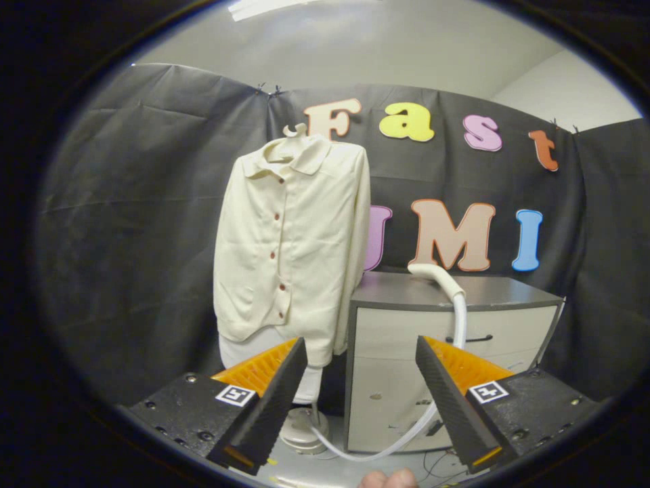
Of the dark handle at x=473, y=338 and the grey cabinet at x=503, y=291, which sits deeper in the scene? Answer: The grey cabinet, I'd say.
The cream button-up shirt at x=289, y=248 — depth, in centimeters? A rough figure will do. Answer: Somewhere near 52 centimeters.
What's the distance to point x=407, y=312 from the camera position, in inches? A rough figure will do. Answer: 16 inches, roughly.
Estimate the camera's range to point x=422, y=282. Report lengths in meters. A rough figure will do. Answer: The camera is 0.60 meters from point x=422, y=282.
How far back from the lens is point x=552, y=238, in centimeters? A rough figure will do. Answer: Depth: 60 centimeters.
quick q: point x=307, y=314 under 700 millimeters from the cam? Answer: Yes.
